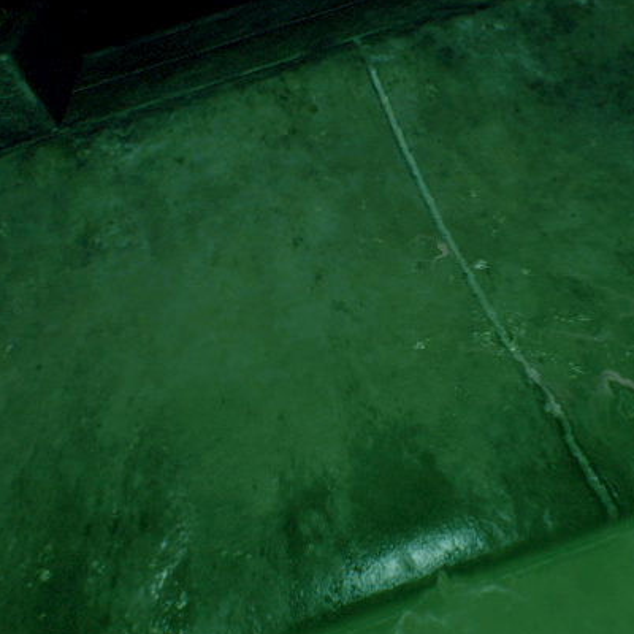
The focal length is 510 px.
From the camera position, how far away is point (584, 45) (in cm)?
137

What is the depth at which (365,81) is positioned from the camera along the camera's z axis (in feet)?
4.64

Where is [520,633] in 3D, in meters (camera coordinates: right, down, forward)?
(0.35, 0.53, 0.87)

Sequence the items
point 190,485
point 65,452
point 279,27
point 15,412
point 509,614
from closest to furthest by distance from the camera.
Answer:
point 509,614 → point 190,485 → point 65,452 → point 15,412 → point 279,27

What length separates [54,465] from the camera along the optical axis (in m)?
1.14

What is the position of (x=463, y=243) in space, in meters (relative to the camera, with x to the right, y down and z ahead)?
(0.36, -0.19, 1.23)

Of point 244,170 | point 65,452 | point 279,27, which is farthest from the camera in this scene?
point 279,27

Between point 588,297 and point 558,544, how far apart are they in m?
0.52

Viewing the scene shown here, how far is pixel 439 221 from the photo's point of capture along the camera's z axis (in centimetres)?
127

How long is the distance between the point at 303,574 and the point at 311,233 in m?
0.78

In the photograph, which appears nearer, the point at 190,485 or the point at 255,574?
the point at 255,574

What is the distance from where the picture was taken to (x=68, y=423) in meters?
1.19

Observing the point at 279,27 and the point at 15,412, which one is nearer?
the point at 15,412

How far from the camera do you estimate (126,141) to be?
145 cm

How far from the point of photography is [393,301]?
1.18 metres

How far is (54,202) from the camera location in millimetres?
1433

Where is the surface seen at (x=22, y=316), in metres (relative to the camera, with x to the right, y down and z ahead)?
(-0.76, -0.01, 1.35)

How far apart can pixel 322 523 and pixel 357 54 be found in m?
1.25

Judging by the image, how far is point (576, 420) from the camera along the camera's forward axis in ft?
3.09

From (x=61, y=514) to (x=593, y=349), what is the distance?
113 cm

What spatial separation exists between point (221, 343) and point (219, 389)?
12cm

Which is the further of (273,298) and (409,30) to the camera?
(409,30)

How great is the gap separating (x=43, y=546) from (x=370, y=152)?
117cm
